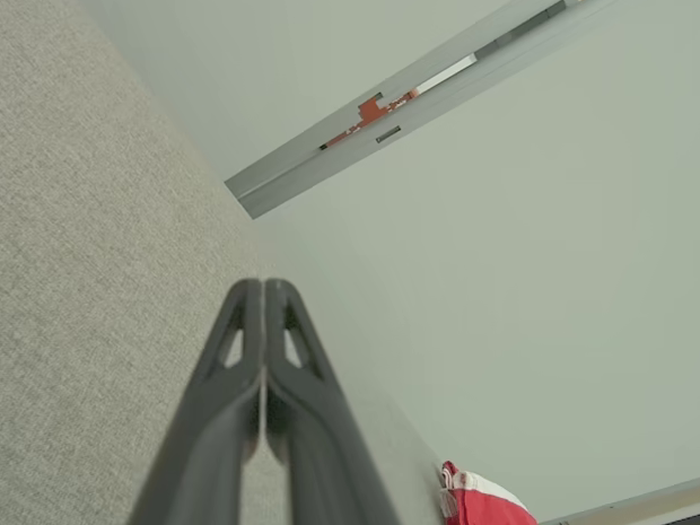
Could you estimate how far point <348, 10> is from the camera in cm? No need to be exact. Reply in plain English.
Looks like 69 centimeters.

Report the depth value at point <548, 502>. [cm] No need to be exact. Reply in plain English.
120 centimeters from the camera.

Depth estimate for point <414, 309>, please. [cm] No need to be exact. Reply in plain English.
The depth is 93 centimeters.

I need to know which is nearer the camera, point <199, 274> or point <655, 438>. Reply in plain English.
Point <199, 274> is nearer.

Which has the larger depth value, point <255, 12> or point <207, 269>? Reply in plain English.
The more distant is point <255, 12>.

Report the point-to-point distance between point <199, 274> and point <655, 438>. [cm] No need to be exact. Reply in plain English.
That's roughly 104 centimeters.

